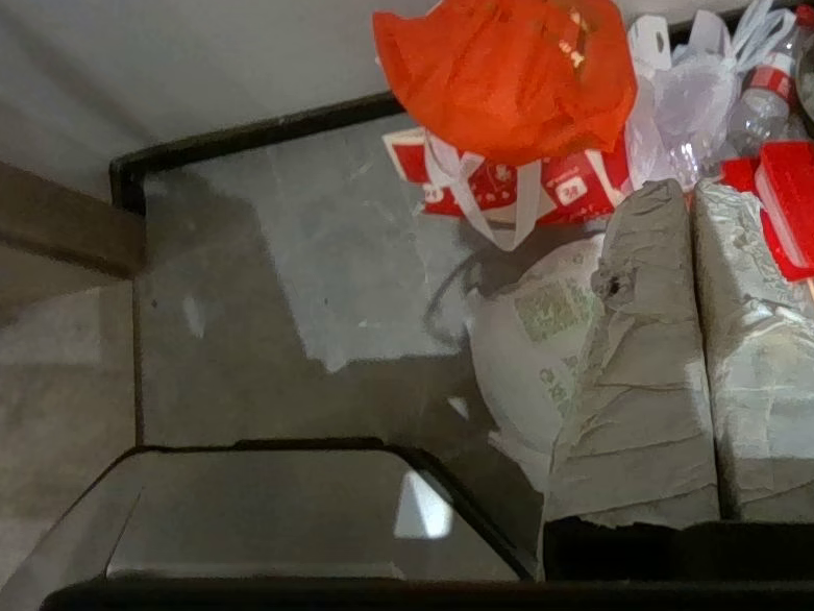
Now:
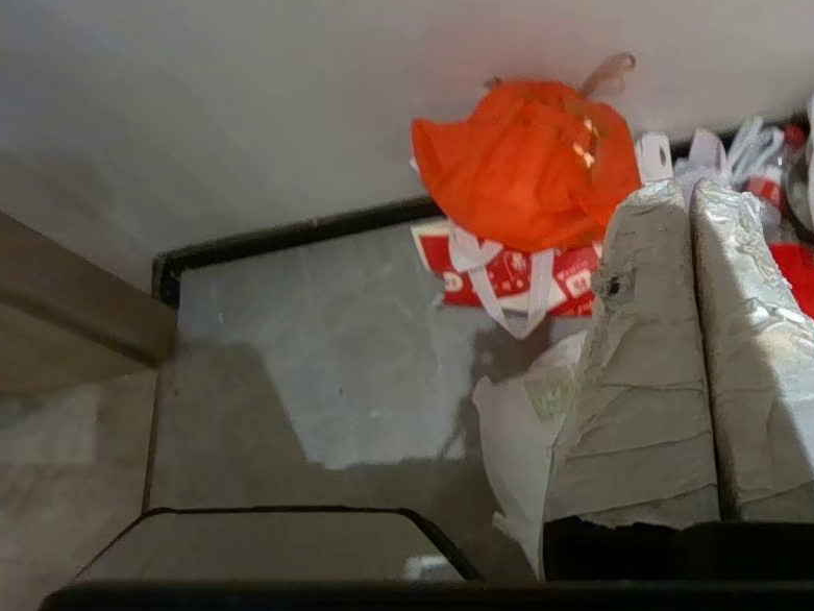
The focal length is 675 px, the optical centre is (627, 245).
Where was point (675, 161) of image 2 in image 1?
[674, 47]
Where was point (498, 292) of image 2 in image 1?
[482, 204]
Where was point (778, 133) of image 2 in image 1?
[789, 16]
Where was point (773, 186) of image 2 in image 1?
[782, 76]
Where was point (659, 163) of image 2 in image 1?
[655, 50]
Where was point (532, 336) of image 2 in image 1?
[521, 247]
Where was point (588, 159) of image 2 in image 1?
[576, 58]
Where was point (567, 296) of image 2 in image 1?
[557, 205]
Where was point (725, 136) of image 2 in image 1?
[730, 17]
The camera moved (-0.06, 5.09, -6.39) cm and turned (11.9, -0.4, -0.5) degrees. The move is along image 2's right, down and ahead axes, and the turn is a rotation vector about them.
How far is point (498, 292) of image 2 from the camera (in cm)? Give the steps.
In image 1: (482, 204)
Lens distortion: small
With the camera's turn undone = (482, 204) rotated by (-11.9, 0.4, 0.5) degrees = (485, 344)
Shift in y = 344 - 292 = 52 px
Pixels from centre = 344 - 245 = 99 px
Depth = (focal length * move down - pixels from centre * move ahead) / shift = (675 * 5.09 - 99 * (-6.39)) / 52 = (3435.75 - (-632.61)) / 52 = 4068.36 / 52 = 78.2 cm
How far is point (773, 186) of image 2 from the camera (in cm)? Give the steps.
In image 1: (782, 76)
Lens distortion: small
With the camera's turn undone = (782, 76) rotated by (-11.9, 0.4, 0.5) degrees = (783, 221)
Shift in y = 221 - 186 = 35 px
Pixels from centre = 221 - 245 = -24 px
Depth = (focal length * move down - pixels from centre * move ahead) / shift = (675 * 5.09 - (-24) * (-6.39)) / 35 = (3435.75 - 153.36) / 35 = 3282.39 / 35 = 93.8 cm
